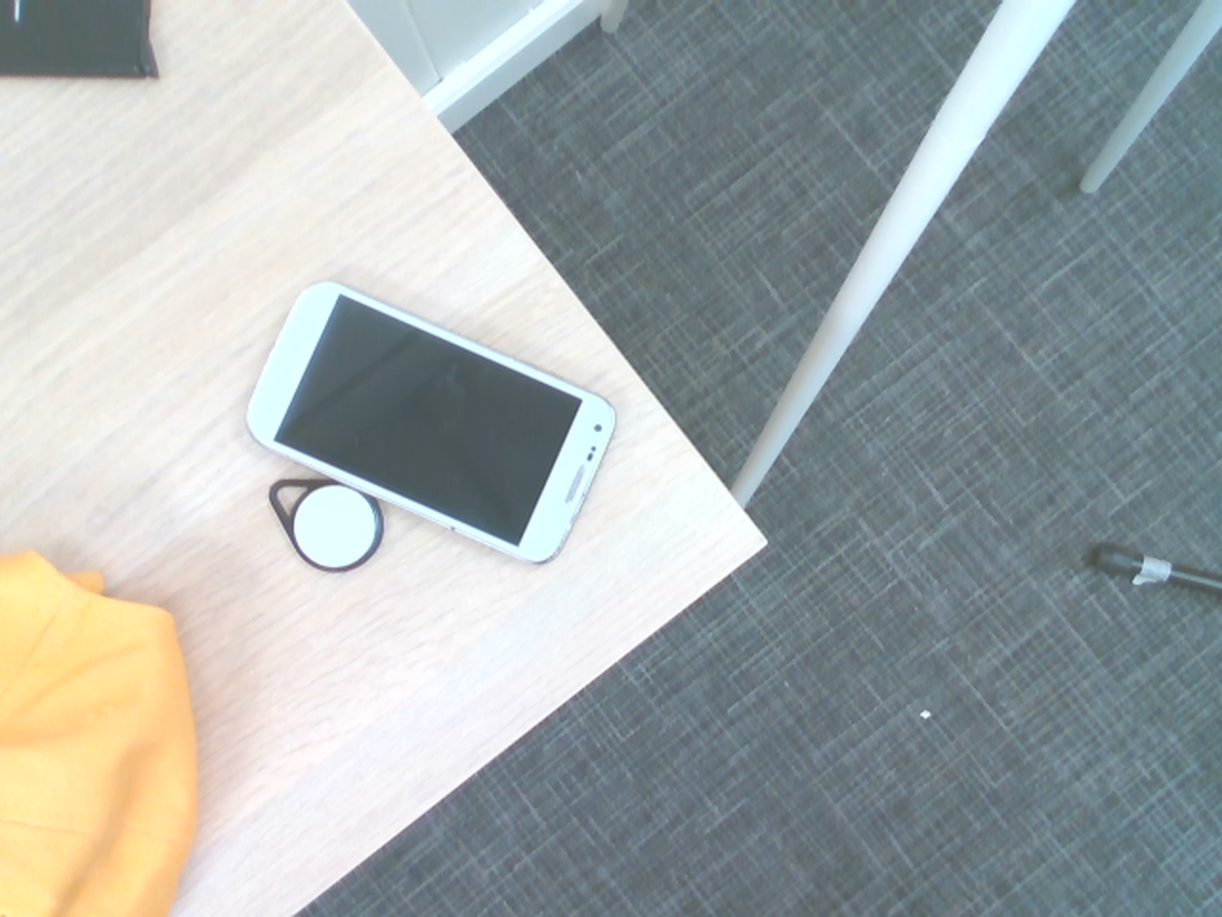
Input: how big is the white smartphone lengthwise
Answer in a sentence.
Output: Along its longest axis, the white smartphone measures 12.9 centimetres.
Input: Would a ruler show the white smartphone as wider than 2.9 centimetres? Yes or no?
Output: Yes.
Input: How far off is the white smartphone from whoever took this picture? Answer in a sentence.
Output: The depth of the white smartphone is 43.2 centimetres.
